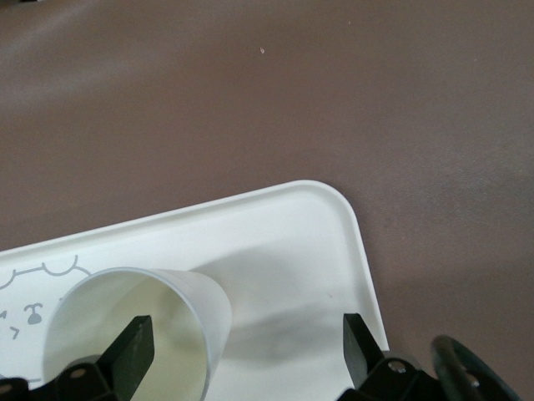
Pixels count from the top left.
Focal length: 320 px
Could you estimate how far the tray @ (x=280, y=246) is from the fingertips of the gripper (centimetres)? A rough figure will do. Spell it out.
Six centimetres.
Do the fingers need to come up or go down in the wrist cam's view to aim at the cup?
Down.
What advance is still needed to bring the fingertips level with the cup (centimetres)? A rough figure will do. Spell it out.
Five centimetres.
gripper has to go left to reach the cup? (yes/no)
Yes.
